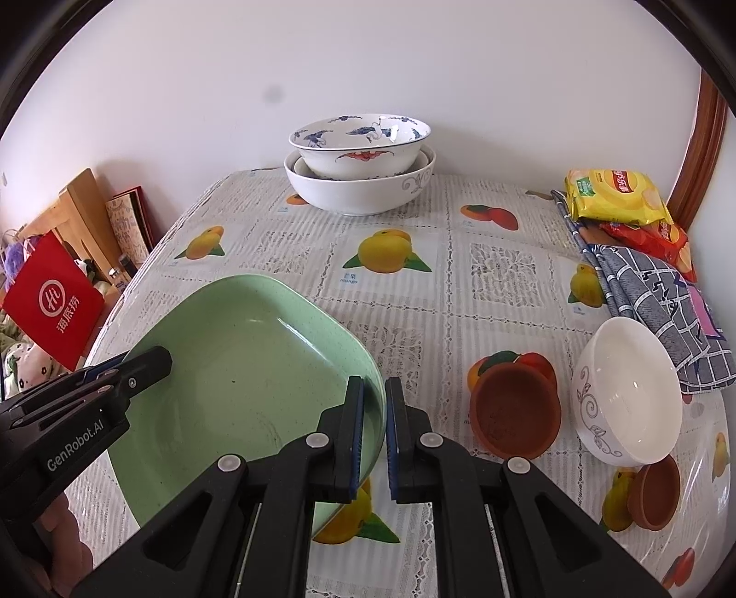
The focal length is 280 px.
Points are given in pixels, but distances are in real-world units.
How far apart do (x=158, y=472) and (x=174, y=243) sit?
34.8 centimetres

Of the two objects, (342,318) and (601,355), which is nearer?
(601,355)

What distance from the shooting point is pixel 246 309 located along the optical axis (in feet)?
0.53

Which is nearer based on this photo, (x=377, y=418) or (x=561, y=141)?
(x=377, y=418)

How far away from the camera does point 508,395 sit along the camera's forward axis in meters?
0.18

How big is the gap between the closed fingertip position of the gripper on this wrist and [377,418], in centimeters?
1.8

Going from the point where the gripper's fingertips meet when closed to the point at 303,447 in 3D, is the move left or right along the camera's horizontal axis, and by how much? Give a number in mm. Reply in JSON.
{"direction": "left", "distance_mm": 21}

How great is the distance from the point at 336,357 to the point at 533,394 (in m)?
0.14

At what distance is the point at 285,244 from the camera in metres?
0.32

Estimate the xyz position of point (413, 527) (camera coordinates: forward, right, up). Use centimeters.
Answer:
(14.8, 2.6, -14.1)

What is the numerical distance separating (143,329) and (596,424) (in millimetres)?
427

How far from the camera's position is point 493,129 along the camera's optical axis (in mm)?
362

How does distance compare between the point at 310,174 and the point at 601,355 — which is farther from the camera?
the point at 310,174

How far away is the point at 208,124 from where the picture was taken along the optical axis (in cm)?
39.3

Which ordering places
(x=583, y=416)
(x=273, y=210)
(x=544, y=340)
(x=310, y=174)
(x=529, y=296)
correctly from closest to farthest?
1. (x=583, y=416)
2. (x=544, y=340)
3. (x=529, y=296)
4. (x=310, y=174)
5. (x=273, y=210)

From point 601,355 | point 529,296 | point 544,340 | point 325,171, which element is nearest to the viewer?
point 601,355

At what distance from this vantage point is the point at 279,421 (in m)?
0.14

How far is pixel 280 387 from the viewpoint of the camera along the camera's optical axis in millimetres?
147

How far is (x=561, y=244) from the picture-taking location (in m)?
0.32

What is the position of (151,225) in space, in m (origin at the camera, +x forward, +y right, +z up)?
(0.585, -0.624, 0.248)

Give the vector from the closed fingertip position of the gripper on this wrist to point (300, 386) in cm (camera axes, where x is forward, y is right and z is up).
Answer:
(1.7, -4.1, -0.2)

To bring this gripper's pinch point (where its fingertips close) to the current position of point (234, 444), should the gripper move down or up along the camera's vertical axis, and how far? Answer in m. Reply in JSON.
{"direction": "down", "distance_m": 0.037}

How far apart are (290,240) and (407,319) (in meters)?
0.17

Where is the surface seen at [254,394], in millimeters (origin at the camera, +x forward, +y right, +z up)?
(146, -68, -46)

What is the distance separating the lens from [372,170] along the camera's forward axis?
0.29 m

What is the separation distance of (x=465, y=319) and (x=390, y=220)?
0.537 feet

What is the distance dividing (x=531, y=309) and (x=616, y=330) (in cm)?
9.5
